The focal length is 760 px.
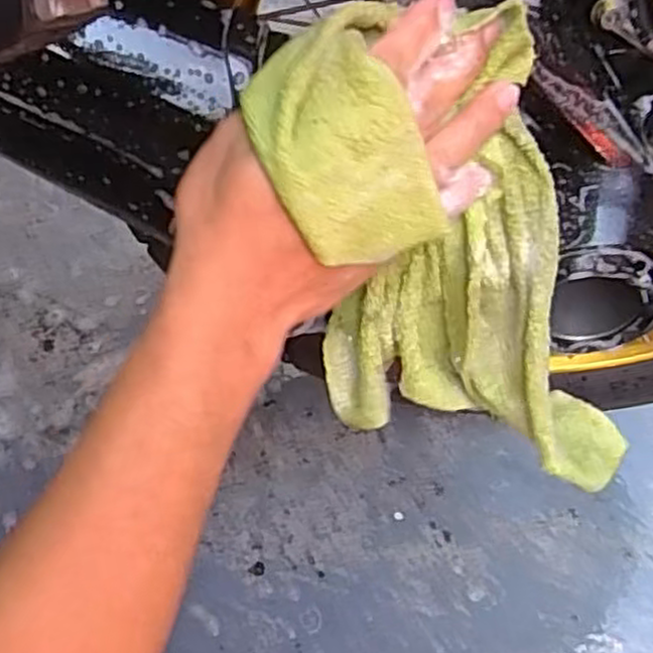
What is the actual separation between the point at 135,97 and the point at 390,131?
0.394 feet

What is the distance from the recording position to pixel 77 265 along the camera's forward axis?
84.1cm

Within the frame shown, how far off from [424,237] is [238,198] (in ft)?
0.28

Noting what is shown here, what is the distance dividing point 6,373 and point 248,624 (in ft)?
1.13

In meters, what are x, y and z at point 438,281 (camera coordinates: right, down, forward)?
(0.057, -0.023, 0.391)

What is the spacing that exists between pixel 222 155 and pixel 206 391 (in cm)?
9.7

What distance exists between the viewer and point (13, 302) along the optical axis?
2.626ft

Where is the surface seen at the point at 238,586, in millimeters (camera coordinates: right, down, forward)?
(-74, 218, 643)

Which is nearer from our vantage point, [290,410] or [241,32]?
[241,32]

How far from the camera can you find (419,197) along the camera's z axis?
323 mm

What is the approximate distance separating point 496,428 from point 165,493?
20.46 inches

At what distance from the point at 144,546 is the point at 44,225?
2.170 feet

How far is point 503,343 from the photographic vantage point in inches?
16.17

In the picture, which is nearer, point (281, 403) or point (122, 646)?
point (122, 646)

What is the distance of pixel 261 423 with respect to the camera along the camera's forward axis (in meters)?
0.74

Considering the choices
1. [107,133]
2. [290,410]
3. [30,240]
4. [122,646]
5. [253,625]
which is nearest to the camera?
[122,646]

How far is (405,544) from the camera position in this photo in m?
0.68

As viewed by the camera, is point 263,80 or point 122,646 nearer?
point 122,646

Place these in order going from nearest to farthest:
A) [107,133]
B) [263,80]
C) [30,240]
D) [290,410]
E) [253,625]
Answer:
[263,80] → [107,133] → [253,625] → [290,410] → [30,240]

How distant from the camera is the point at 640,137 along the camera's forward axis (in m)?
0.38

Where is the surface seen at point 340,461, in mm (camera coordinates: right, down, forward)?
(13, 126, 722)

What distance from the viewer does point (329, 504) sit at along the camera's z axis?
69.4 cm

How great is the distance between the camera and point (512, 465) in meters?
0.73
